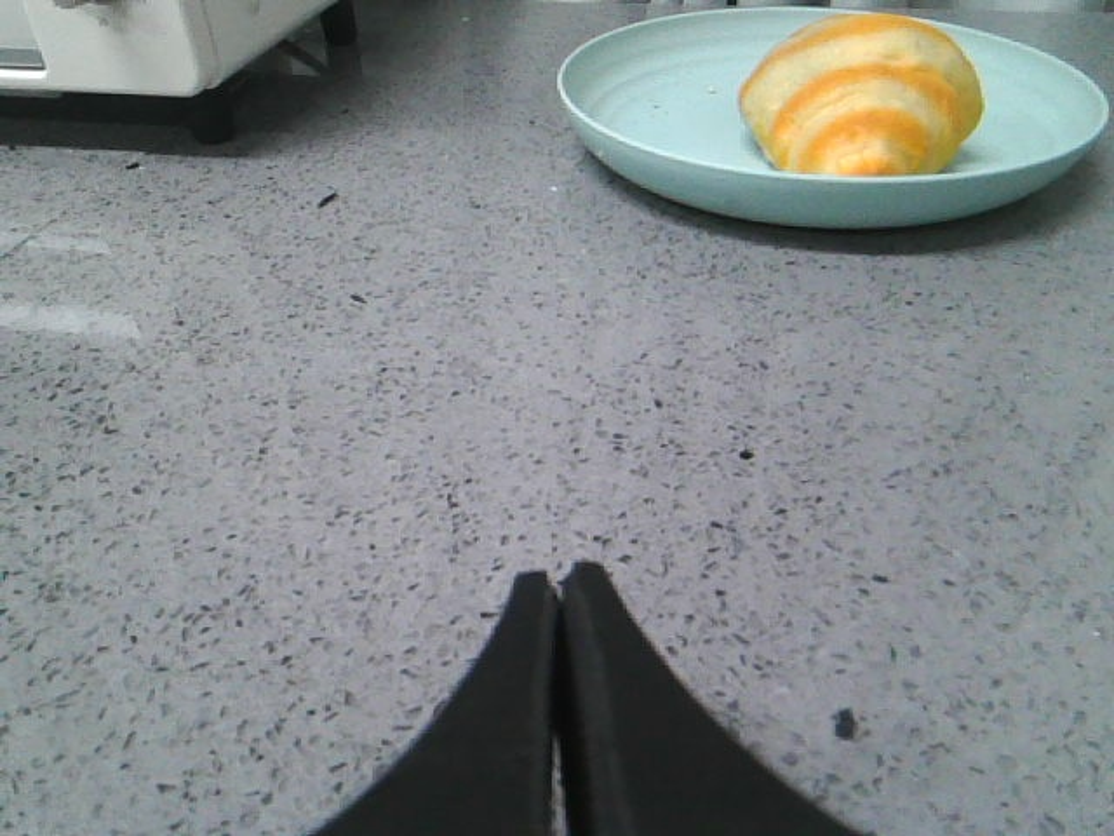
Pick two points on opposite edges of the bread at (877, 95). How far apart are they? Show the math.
Actual span ≈ 8.5 cm
Opposite edges: (738, 95), (982, 95)
Span in the image = 982 − 738 = 244 px
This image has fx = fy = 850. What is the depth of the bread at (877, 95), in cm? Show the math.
Distance from the camera = focal length × actual span ÷ span in the image = 850 × 8.5 ÷ 244 = 29.6 cm
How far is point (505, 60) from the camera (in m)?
0.450
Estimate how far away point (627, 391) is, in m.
0.223
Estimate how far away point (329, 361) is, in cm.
23.5
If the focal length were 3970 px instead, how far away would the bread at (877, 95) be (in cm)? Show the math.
Distance from the camera = focal length × actual span ÷ span in the image = 3970 × 8.5 ÷ 244 = 138.3 cm
